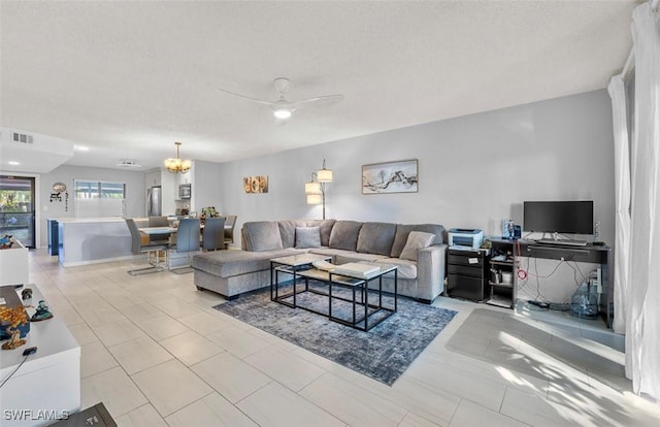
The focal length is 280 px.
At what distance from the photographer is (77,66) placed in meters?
2.68

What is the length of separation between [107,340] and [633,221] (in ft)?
14.1

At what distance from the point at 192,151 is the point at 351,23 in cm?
586

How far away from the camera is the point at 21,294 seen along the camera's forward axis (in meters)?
2.33

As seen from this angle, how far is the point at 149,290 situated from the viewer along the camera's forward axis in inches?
164

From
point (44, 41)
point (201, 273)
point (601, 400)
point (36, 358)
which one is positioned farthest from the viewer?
point (201, 273)

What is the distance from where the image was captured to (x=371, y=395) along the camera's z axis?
73.2 inches

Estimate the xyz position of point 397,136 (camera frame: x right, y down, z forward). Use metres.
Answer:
(1.16, -1.32, 4.88)

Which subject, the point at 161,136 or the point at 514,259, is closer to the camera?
the point at 514,259

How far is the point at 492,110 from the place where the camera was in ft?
12.8

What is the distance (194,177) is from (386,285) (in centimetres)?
662

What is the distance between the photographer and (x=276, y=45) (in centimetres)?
233

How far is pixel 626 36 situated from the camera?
2.28 m

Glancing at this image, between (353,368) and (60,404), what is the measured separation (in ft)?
5.58

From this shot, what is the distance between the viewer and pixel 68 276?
4.95 metres

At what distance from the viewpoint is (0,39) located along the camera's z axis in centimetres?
222

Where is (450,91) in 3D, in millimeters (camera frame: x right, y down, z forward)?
(1389, -1413, 3277)

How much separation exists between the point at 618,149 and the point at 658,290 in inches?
68.3

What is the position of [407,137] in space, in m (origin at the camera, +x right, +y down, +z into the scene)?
(1.30, -1.27, 4.75)

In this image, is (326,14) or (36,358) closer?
(36,358)

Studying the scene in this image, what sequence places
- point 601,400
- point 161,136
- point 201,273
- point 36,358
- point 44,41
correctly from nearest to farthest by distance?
point 36,358 < point 601,400 < point 44,41 < point 201,273 < point 161,136

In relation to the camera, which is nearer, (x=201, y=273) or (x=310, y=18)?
(x=310, y=18)

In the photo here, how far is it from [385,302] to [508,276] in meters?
1.57
